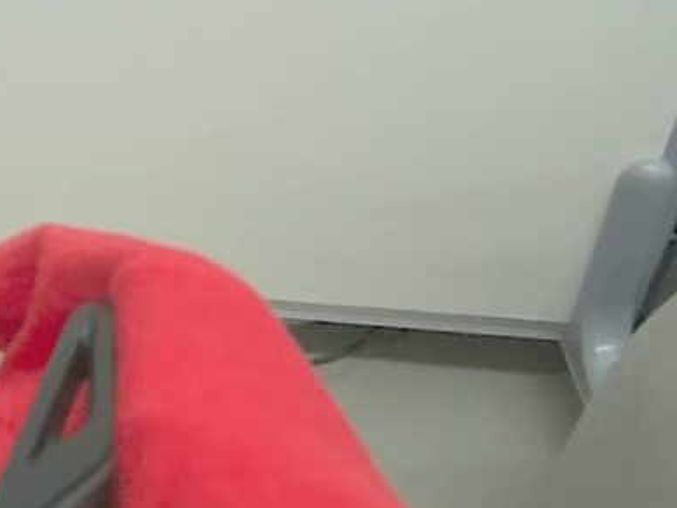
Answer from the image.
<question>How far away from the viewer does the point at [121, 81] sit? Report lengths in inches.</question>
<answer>25</answer>
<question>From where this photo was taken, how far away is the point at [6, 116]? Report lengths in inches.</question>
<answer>26</answer>
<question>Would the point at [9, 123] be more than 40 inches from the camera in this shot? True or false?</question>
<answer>False</answer>
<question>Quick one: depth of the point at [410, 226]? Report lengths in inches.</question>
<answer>29</answer>
